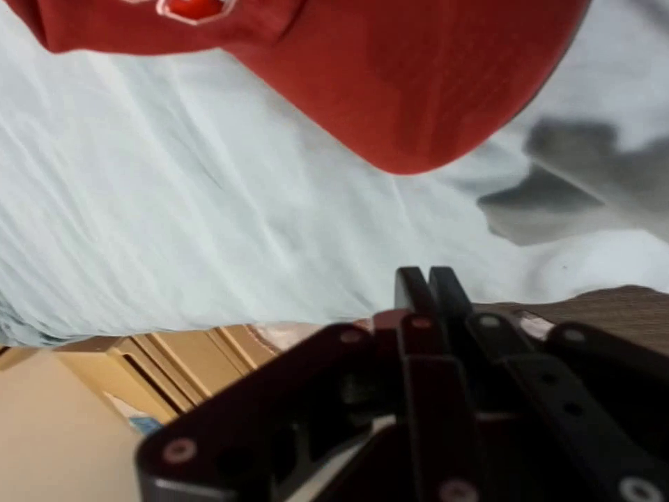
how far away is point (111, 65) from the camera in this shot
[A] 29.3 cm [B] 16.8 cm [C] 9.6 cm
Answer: [A]
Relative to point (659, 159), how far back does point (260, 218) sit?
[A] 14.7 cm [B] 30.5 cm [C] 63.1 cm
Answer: [A]
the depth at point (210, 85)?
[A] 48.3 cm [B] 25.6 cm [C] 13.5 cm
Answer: [B]
